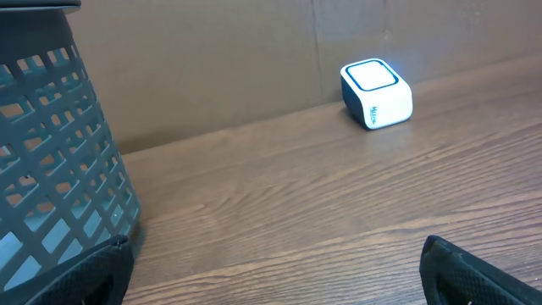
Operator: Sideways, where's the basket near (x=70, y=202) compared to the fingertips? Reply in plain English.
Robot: Around 17 centimetres left.
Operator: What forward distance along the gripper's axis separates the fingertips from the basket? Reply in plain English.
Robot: That'd be 11 centimetres.
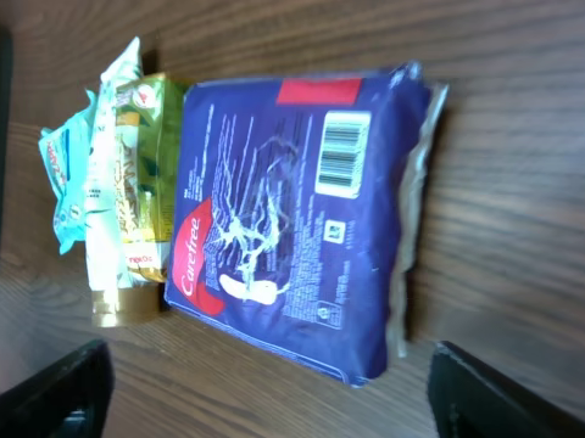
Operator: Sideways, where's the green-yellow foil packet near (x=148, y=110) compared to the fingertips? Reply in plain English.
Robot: Around 8 centimetres left.
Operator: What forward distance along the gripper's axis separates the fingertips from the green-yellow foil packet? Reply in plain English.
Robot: That'd be 18 centimetres.
